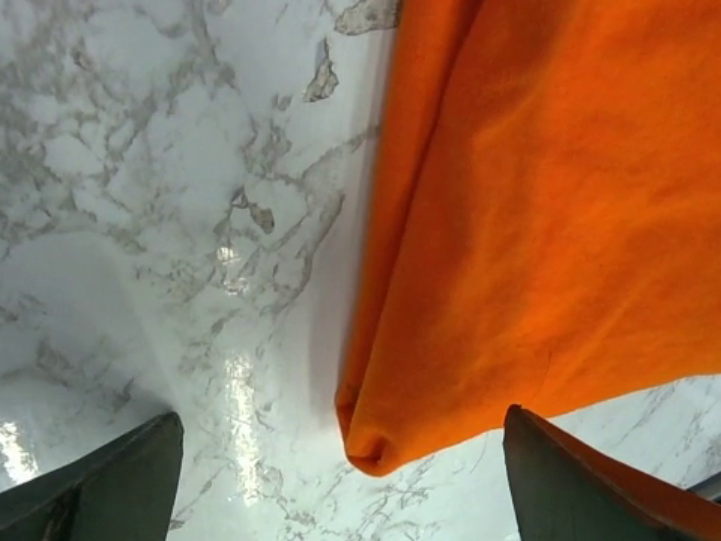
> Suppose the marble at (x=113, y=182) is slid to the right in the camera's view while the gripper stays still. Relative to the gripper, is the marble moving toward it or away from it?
toward it
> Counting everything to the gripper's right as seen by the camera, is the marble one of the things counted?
no
